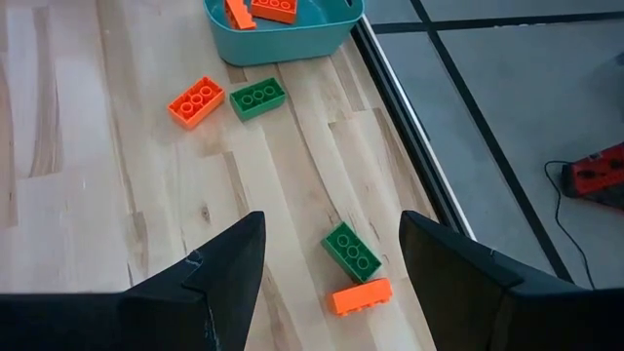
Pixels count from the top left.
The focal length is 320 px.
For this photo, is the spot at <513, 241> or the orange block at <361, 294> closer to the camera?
the orange block at <361, 294>

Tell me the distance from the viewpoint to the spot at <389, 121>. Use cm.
45.6 cm

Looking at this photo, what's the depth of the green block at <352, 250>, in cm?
35.7 cm

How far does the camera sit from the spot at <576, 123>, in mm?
1797 mm

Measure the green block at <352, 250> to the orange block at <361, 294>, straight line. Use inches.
2.0 in

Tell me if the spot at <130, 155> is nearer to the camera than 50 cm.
yes

